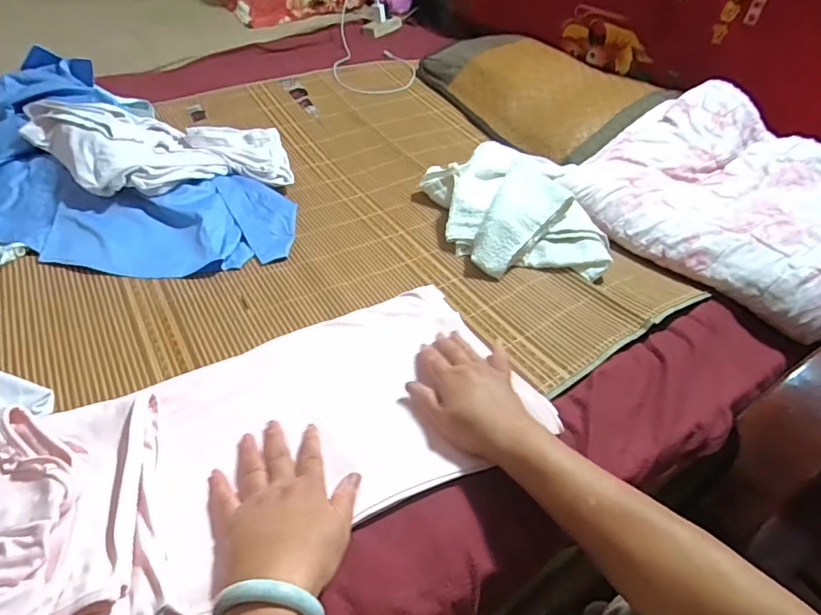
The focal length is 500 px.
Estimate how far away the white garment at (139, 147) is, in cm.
82.3
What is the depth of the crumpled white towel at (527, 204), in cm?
77.1
